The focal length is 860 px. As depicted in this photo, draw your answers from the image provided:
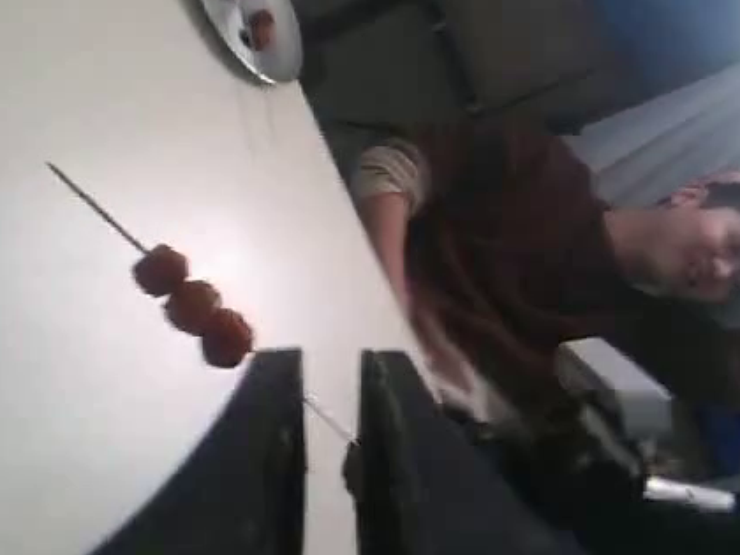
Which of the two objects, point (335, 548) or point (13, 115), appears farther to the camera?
point (13, 115)

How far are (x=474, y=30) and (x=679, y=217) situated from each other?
6.550 feet

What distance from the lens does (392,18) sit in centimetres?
330.5

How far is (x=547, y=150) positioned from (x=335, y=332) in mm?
771

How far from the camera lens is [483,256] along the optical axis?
57.72 inches

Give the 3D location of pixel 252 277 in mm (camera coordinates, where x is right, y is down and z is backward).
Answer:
(-104, 0, -769)

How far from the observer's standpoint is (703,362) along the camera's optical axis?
1.44 meters

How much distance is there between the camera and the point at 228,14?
86.2 centimetres

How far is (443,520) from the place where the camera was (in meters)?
0.08

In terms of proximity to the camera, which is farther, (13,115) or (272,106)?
(272,106)

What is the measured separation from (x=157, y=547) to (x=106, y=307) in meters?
0.55

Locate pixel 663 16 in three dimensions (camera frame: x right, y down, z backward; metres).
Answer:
(1.037, -0.923, -3.055)

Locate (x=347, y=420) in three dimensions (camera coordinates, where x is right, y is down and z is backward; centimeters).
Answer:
(-0.2, 1.5, -9.7)

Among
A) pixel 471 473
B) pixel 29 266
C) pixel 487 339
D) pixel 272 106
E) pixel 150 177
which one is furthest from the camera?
pixel 487 339

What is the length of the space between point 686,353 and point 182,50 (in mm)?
1021

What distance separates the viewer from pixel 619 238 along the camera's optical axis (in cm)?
148.7

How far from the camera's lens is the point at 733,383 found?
1.42 m

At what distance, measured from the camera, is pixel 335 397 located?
0.334ft

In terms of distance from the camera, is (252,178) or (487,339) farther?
(487,339)

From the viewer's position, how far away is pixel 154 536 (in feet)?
0.24

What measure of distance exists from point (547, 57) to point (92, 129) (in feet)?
9.26

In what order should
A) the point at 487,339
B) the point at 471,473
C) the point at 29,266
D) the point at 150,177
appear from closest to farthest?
the point at 471,473 < the point at 29,266 < the point at 150,177 < the point at 487,339

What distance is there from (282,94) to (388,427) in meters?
0.87
